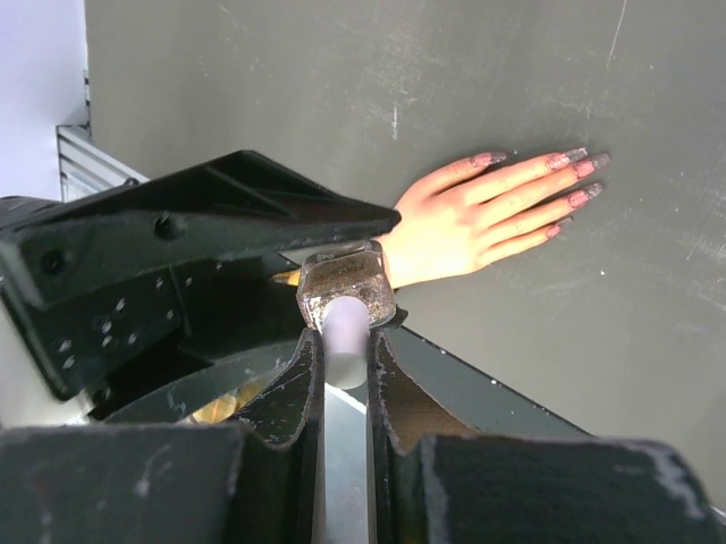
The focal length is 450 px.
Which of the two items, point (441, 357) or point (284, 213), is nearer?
point (284, 213)

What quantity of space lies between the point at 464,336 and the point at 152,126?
44.1 centimetres

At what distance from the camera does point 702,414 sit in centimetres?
32.7

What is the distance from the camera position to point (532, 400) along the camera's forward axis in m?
0.396

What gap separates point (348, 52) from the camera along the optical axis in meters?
0.377

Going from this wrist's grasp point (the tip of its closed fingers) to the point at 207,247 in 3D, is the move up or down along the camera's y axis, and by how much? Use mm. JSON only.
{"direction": "up", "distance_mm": 30}

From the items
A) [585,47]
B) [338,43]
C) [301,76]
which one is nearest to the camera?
[585,47]

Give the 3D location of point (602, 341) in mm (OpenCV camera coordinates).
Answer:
(189, 52, 348)

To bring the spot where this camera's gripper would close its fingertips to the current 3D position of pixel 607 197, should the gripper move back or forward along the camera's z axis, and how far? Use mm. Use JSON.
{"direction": "forward", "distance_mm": 164}

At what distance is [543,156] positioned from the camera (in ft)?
0.991

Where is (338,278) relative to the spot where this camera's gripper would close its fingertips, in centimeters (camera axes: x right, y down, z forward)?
(-0.5, -1.9, 1.6)

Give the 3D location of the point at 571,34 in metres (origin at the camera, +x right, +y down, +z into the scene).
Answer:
(0.139, -0.161, 0.293)

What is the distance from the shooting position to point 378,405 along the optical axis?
8.6cm

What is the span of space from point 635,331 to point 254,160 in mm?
303

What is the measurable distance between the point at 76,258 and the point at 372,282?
0.310 ft

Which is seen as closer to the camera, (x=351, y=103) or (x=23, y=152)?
(x=351, y=103)

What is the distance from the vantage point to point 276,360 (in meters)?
0.181

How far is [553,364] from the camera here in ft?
1.231

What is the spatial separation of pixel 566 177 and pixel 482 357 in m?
0.179

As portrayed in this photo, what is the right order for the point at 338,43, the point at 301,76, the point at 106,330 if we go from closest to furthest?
the point at 106,330 → the point at 338,43 → the point at 301,76

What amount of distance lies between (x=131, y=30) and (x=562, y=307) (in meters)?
0.545

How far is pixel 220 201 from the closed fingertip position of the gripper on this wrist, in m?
0.081

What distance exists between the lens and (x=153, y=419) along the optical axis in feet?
0.538

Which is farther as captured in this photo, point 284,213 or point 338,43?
point 338,43

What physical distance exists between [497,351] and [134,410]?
1.037ft

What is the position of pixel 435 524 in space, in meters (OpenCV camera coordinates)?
(0.005, 0.017, 0.030)

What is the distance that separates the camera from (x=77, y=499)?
31mm
